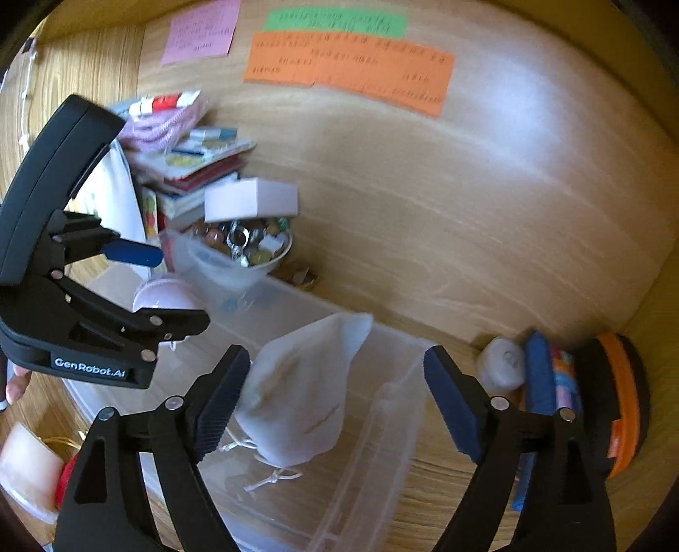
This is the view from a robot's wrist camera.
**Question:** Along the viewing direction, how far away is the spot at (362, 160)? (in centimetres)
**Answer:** 22.4 cm

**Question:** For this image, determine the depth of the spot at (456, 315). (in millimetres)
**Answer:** 270 mm

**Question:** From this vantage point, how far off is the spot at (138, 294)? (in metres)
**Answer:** 0.166 m

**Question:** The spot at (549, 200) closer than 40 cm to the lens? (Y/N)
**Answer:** Y

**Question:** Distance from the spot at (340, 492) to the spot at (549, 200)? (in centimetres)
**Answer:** 29.2 cm

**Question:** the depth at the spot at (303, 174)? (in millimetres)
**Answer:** 254 mm

